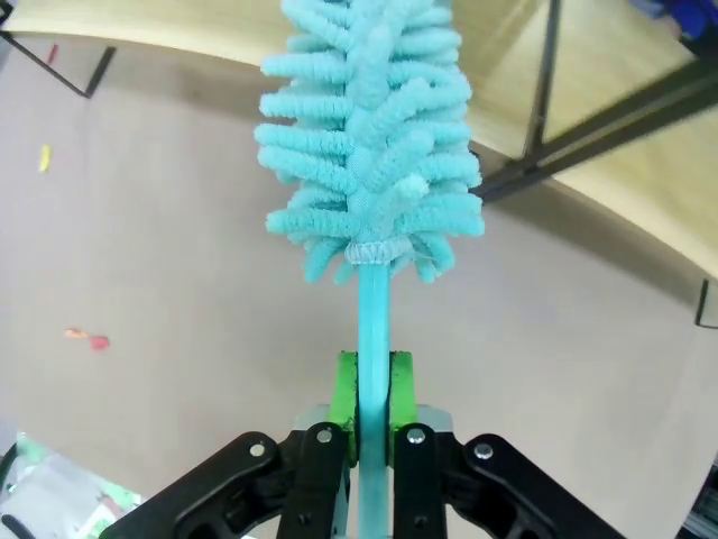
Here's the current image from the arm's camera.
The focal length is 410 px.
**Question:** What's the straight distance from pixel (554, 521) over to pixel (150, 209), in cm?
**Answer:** I'd say 39 cm.

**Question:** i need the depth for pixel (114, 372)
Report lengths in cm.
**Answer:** Around 36 cm.

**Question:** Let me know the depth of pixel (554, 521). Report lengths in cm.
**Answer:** 7 cm or so.

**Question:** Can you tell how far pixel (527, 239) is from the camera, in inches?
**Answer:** Close to 15 in.

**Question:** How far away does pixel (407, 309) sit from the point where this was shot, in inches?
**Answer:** 15 in.

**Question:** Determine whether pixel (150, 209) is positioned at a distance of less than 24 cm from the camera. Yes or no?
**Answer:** No.

